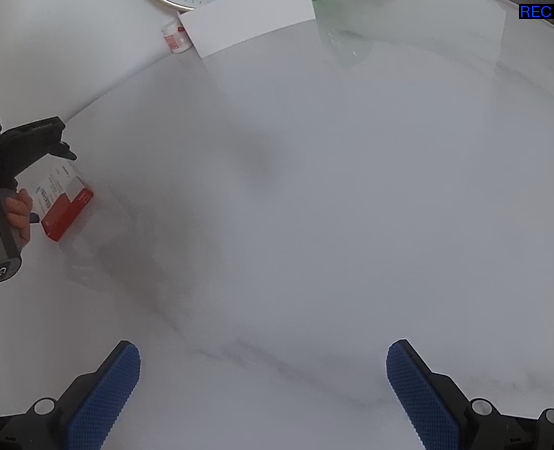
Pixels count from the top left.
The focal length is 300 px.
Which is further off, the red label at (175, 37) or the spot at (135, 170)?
red label at (175, 37)
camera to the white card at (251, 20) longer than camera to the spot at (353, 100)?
Yes.
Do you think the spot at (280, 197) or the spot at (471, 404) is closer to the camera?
spot at (471, 404)
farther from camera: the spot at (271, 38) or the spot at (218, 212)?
spot at (271, 38)
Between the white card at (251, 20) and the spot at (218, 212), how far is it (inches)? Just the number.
12.8
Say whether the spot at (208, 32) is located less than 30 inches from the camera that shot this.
Yes.
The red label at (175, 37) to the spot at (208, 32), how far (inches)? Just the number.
3.2
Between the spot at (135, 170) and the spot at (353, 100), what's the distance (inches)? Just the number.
9.9
